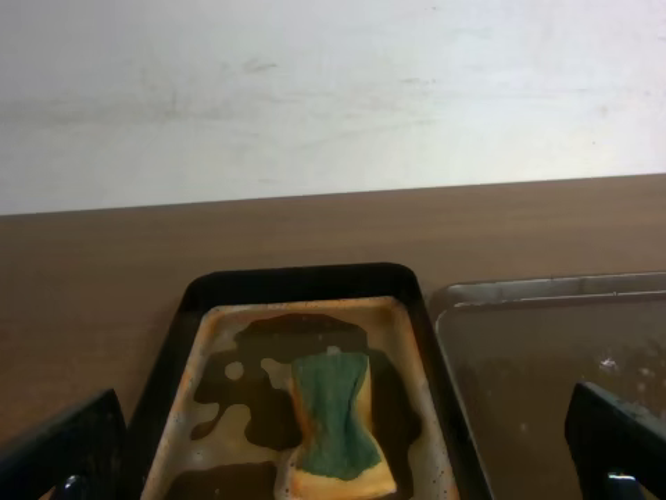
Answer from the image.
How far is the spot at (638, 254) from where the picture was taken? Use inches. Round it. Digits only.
18
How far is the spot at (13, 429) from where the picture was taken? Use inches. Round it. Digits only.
12
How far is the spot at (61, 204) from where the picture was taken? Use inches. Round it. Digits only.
24
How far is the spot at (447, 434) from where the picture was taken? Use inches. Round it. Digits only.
11
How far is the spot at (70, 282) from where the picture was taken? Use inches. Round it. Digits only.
18
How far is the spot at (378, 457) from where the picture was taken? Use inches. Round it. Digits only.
10
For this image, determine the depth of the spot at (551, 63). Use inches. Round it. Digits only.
22
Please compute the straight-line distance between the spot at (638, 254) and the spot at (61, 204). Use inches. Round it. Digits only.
28
